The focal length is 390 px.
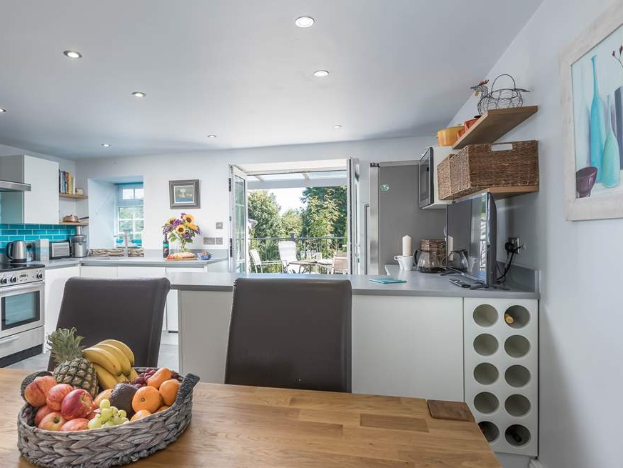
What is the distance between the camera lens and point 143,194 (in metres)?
5.28

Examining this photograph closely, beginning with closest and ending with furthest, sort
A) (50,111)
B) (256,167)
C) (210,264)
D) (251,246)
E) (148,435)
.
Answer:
1. (148,435)
2. (50,111)
3. (210,264)
4. (256,167)
5. (251,246)

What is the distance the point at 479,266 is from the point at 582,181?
73 cm

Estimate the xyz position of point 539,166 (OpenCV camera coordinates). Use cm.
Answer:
(105, -32, 188)

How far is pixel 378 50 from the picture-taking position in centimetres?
225

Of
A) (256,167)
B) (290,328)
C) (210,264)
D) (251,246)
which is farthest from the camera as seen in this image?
(251,246)

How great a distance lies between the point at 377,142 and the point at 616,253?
341cm

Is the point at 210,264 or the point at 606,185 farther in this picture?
the point at 210,264

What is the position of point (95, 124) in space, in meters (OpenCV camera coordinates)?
(-2.04, -1.03, 3.49)

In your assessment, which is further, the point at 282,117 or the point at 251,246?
the point at 251,246

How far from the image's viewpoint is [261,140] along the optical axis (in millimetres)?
4367

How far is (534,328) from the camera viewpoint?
76.3 inches

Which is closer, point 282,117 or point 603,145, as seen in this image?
point 603,145

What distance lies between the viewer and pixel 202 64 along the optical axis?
234 cm

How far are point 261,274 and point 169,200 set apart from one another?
303 centimetres

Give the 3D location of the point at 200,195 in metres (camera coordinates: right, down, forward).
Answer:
(-1.43, -0.49, 4.85)

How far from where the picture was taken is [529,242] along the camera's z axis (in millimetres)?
2024

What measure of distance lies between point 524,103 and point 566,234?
81 cm

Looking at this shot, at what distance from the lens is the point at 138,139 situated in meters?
4.14

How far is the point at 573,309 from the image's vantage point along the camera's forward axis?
1.61 meters

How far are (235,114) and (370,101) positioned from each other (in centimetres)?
116

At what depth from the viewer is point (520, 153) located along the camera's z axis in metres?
1.89

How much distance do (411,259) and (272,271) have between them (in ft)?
19.1
